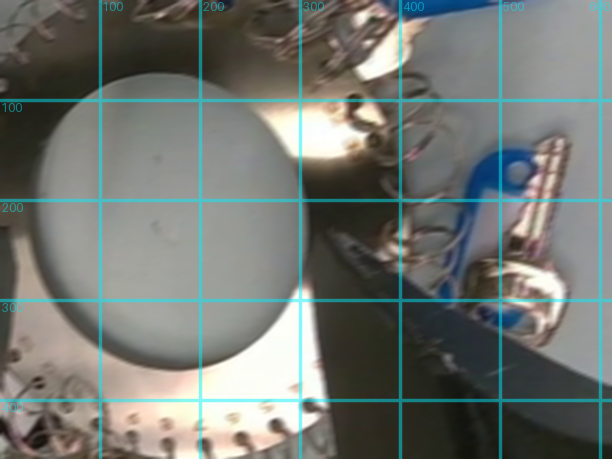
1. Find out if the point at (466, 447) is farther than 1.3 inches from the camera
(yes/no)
yes
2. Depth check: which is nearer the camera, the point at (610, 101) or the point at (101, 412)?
point at (610, 101)
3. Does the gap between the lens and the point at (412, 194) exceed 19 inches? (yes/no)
no
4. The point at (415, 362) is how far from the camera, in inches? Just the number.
3.6
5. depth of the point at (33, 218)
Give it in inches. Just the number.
10.3
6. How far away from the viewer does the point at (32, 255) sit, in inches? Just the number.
10.2
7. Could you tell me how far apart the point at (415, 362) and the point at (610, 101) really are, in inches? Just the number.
5.8
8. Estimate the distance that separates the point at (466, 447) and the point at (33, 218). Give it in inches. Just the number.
8.3
